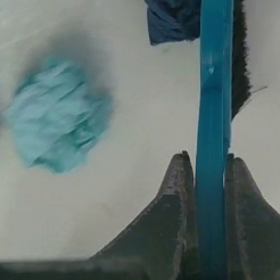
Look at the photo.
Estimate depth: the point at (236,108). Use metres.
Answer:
That's 0.259 metres.
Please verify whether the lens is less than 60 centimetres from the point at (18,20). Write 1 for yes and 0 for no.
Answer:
1
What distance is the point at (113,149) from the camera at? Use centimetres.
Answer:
27.5 centimetres or so.
